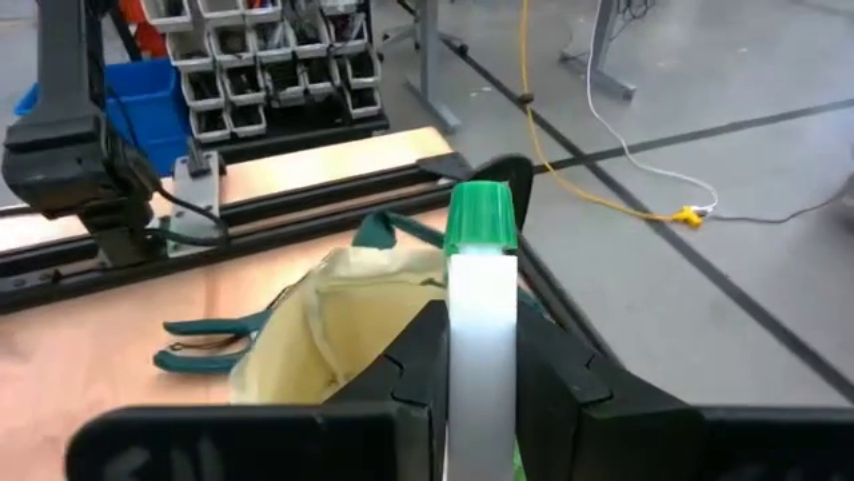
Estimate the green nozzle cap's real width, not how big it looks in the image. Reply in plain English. Roughly 15 millimetres.
